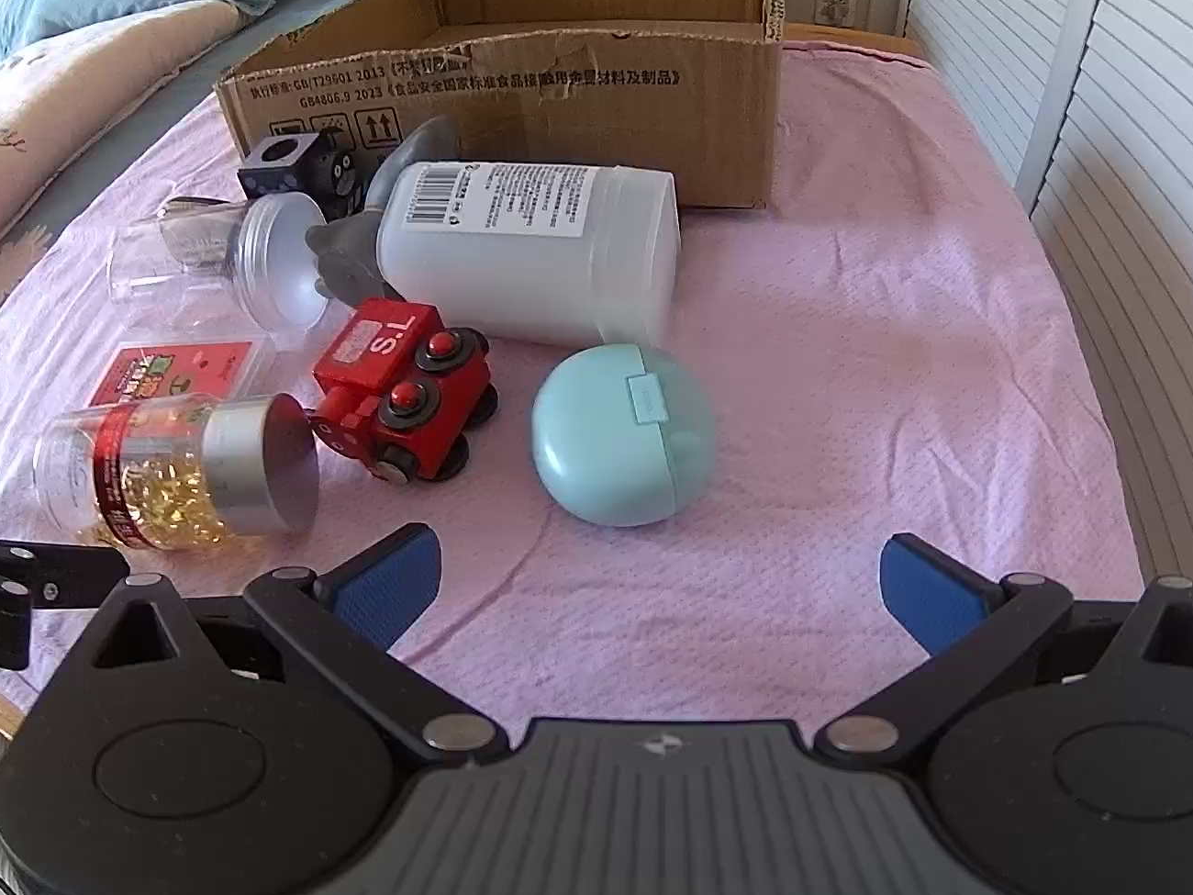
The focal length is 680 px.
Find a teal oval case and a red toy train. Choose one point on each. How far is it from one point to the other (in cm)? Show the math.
Teal oval case: pixel (622, 431), depth ≈ 17.6 cm
Red toy train: pixel (402, 390), depth ≈ 17.5 cm
Difference across the image ≈ 6.1 cm
Depth difference = 17.6 − 17.5 = 0.1 cm
Straight-line distance = √(difference across the image² + depth difference²) = √(6.1² + 0.1²) = 6.1 cm
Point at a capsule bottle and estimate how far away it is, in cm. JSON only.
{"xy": [182, 473], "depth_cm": 14.8}
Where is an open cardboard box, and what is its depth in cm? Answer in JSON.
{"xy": [540, 87], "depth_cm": 23.8}
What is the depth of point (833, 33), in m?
0.449
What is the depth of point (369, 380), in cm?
18.3
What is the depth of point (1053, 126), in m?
0.548
